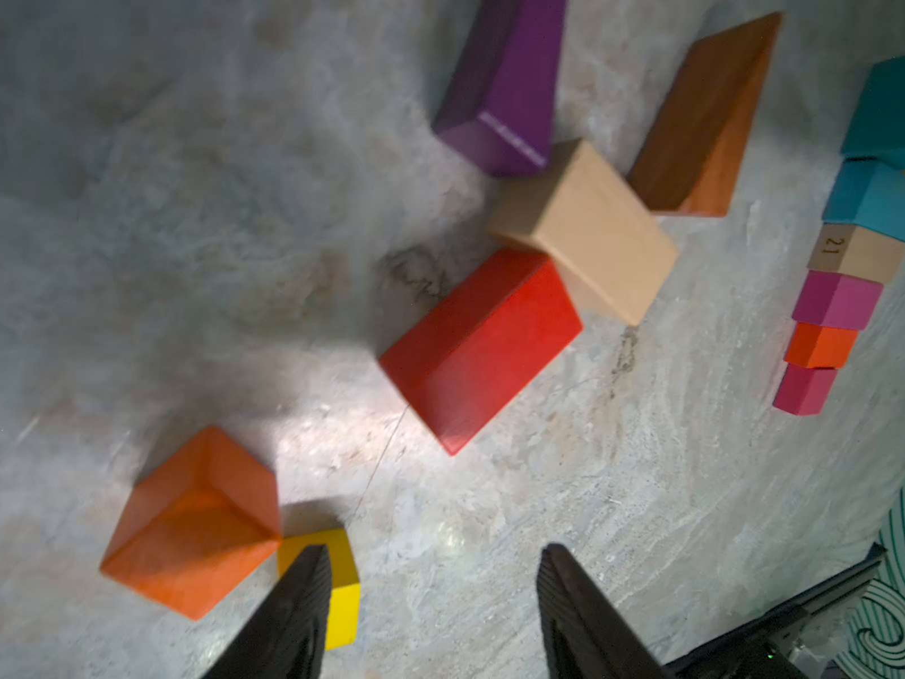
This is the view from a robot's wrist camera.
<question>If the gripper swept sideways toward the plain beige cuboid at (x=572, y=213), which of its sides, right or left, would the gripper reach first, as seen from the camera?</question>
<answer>left</answer>
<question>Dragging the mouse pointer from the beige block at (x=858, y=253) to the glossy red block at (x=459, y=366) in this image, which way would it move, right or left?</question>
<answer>left</answer>
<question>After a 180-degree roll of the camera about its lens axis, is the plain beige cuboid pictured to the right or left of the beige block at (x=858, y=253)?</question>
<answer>right</answer>
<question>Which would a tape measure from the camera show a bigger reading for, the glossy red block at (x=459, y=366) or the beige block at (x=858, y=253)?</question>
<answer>the beige block</answer>
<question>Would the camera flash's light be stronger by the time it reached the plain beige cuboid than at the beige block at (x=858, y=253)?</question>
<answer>yes</answer>
